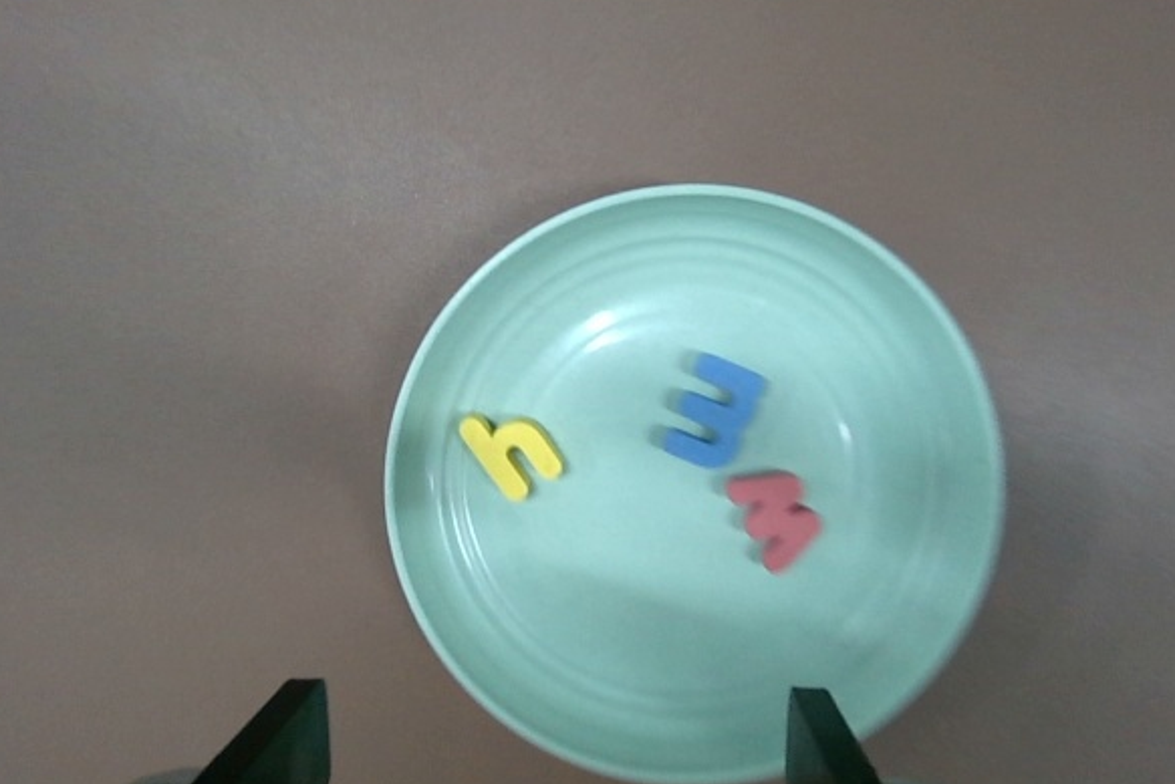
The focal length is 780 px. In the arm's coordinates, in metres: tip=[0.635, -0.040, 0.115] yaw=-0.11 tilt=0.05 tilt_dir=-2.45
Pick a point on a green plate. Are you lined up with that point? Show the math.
Green plate: pixel (609, 613)
Going straight down, the gripper lands at: (592, 562)
Offset right in the image ≈ 0.005 m
Offset up in the image ≈ -0.020 m
Image right, in the arm's axes = (cos(yaw), sin(yaw)) = (cos(-0.11), sin(-0.11)) = (0.994, -0.110)
Image up, in the arm's axes = (-sin(yaw), cos(yaw)) = (0.110, 0.994)
Move = offset right × image right + offset up × image up = 0.005 × (0.994, -0.110) + (-0.020) × (0.110, 0.994) = (0.003, -0.020) m
Goal = tip + move = (0.635, -0.040) + (0.003, -0.020) = (0.638, -0.060) m
Distance to move = √(0.003² + (-0.020)²) = 0.02022 m
Lined up (within 0.02 m)? 0.02022 ≥ 0.02, so no
